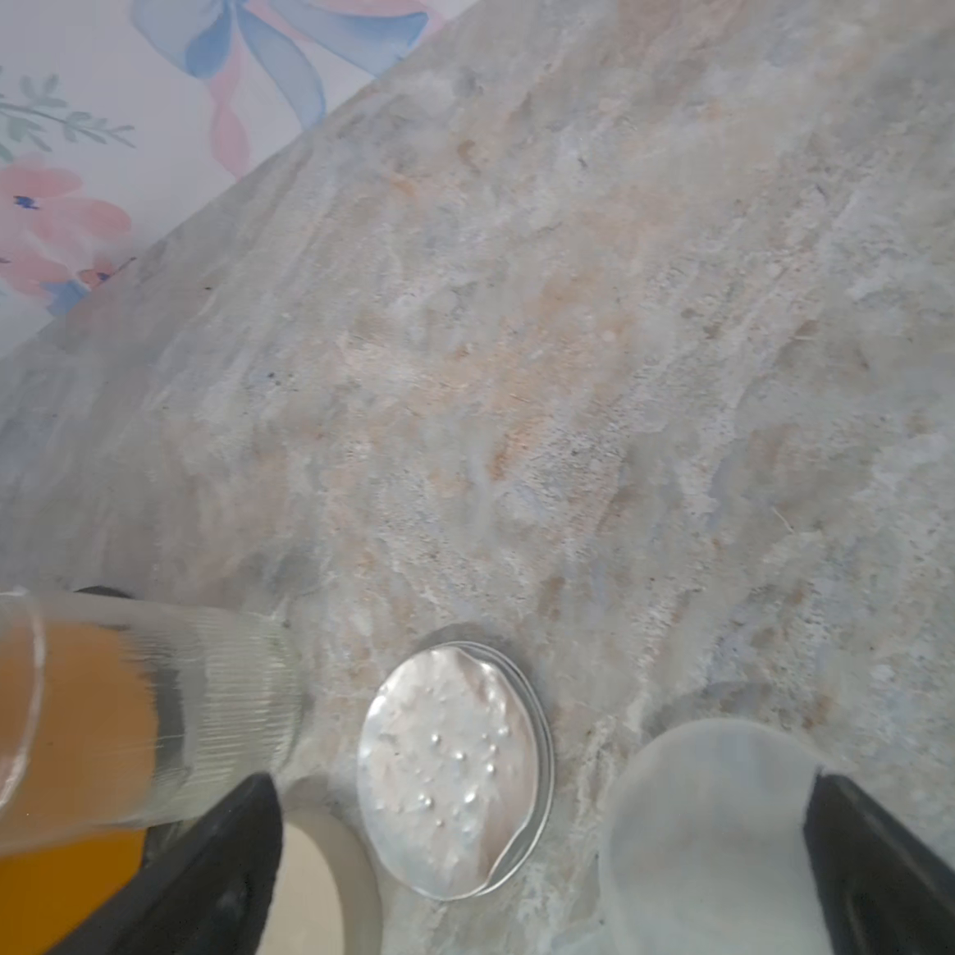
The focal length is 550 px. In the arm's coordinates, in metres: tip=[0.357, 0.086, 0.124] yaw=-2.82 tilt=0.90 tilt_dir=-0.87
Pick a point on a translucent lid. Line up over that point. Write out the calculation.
Translucent lid: pixel (706, 818)
Spot straight below the gripper: (693, 761)
Offset right in the image ≈ 0.003 m
Offset up in the image ≈ -0.016 m
Image right, in the arm's axes = (cos(yaw), sin(yaw)) = (cos(-2.82), sin(-2.82)) = (-0.949, -0.316)
Image up, in the arm's axes = (-sin(yaw), cos(yaw)) = (0.316, -0.949)
Move = offset right × image right + offset up × image up = 0.003 × (-0.949, -0.316) + (-0.016) × (0.316, -0.949) = (-0.008, 0.014) m
Goal = tip + move = (0.357, 0.086) + (-0.008, 0.014) = (0.349, 0.100) m
Distance to move = √((-0.008)² + 0.014²) = 0.016 m
Already lined up (within 0.02 m)? 0.016 < 0.02, so yes
